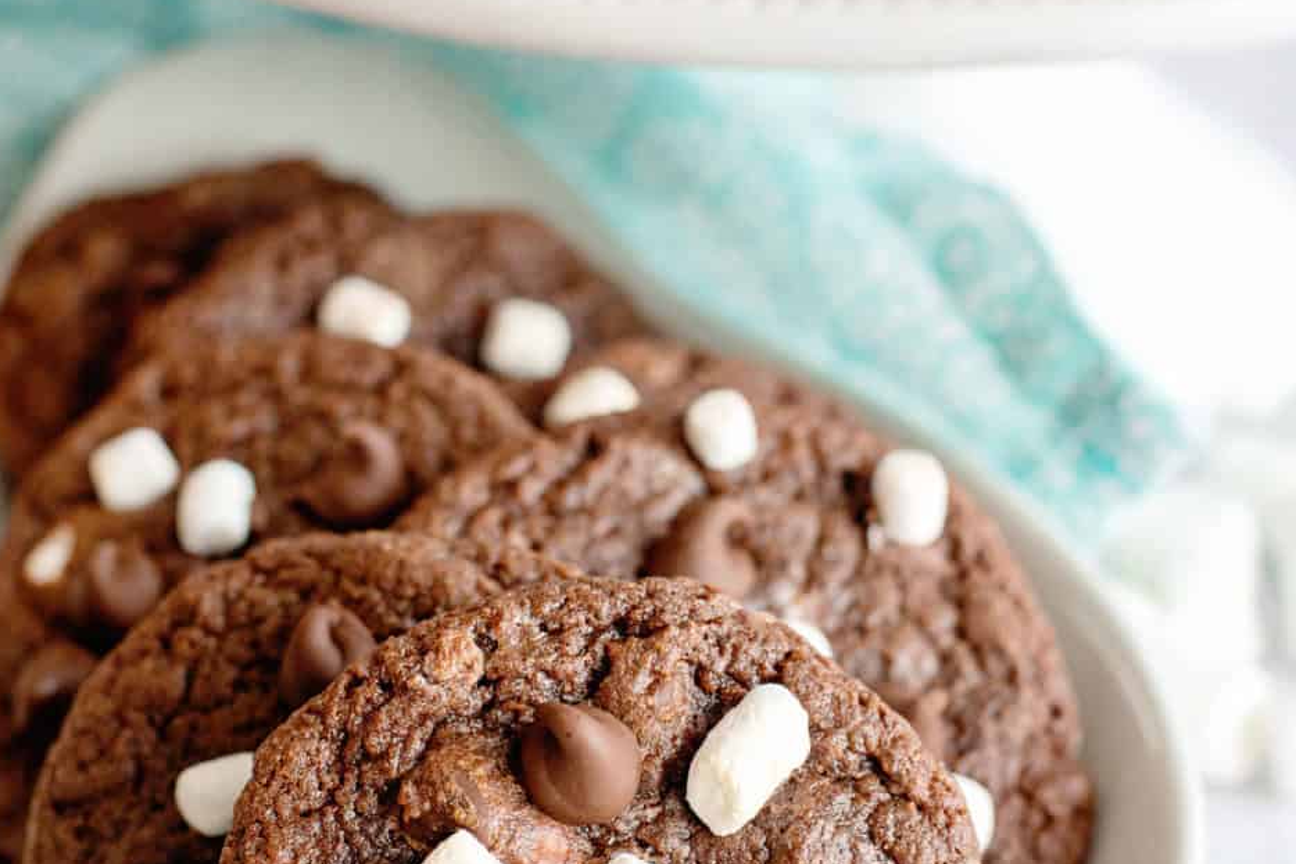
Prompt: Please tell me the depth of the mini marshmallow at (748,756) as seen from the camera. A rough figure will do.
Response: 37 cm

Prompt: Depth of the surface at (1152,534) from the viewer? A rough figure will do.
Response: 52 cm

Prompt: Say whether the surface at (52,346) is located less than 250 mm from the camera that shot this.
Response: no

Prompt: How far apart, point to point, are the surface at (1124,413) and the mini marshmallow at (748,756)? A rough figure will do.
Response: 15 cm

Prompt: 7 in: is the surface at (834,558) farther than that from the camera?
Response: yes

